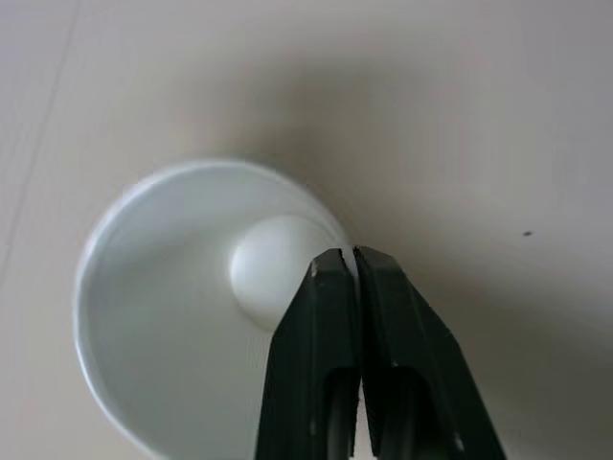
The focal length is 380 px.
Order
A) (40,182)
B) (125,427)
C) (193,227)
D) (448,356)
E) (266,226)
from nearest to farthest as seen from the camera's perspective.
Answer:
1. (448,356)
2. (125,427)
3. (193,227)
4. (266,226)
5. (40,182)

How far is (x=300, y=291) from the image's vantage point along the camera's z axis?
0.08m

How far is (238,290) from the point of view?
0.15 metres

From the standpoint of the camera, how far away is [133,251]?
105 mm

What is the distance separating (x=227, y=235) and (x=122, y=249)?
4.4 centimetres

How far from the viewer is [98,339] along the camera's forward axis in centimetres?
10.0

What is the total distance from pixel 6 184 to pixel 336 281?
259mm

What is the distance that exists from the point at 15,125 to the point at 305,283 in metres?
0.26

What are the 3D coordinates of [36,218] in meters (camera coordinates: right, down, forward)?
(-0.164, -0.008, 0.228)

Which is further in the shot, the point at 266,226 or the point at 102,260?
the point at 266,226

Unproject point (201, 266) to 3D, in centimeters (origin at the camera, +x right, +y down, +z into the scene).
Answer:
(-3.9, 1.3, 13.9)

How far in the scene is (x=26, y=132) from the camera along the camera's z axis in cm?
23.7

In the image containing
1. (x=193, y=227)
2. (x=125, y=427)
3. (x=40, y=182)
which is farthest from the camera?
(x=40, y=182)

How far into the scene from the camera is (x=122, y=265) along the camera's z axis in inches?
4.09

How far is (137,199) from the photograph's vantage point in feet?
0.31

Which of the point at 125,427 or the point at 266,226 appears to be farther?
the point at 266,226

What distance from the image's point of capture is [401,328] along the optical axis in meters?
0.07

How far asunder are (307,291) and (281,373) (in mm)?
17

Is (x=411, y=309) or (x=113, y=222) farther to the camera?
(x=113, y=222)

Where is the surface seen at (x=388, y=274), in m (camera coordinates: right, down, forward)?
(0.017, 0.009, 0.077)

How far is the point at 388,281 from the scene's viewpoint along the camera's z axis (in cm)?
7.5

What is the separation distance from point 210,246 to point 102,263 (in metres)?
0.04
